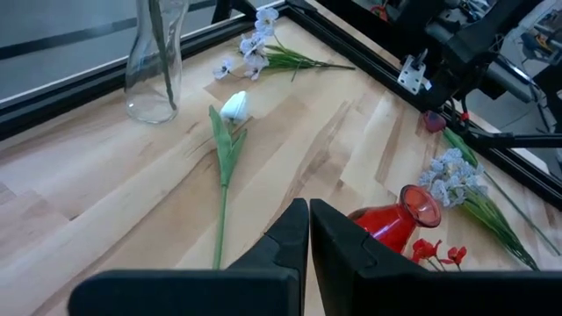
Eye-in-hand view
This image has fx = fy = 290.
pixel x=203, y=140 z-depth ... 330 mm
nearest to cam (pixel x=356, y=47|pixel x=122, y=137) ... Pixel x=122, y=137
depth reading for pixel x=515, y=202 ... 537 mm
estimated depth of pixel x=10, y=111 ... 246 mm
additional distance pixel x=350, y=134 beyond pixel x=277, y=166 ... 101 mm
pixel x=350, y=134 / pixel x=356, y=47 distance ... 280 mm
